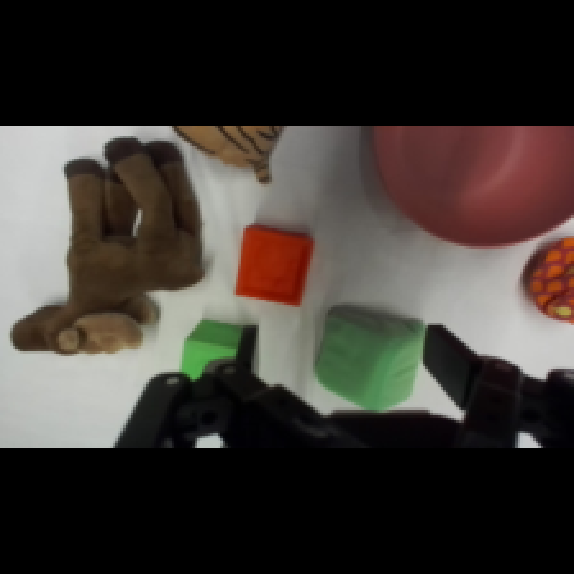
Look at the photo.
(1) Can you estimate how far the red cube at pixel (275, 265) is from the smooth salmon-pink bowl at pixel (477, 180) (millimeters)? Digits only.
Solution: 195
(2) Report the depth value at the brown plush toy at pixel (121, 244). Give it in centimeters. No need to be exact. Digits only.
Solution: 26
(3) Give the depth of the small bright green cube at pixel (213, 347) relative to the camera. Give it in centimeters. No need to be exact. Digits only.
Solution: 27
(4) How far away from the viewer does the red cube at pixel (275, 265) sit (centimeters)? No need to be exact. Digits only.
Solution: 25
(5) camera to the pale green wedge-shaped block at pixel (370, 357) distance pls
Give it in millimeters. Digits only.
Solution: 276
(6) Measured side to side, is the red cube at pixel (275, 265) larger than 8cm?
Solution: no
